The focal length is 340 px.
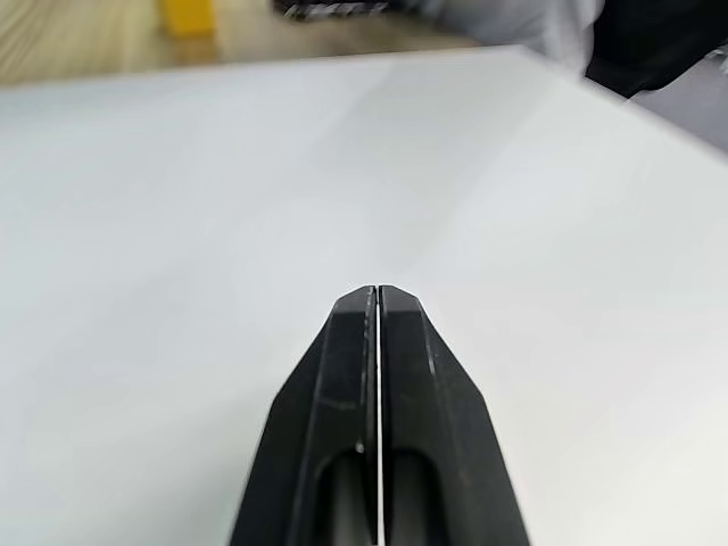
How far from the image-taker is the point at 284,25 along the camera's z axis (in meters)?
0.40

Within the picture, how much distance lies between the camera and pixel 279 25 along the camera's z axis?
1.312ft
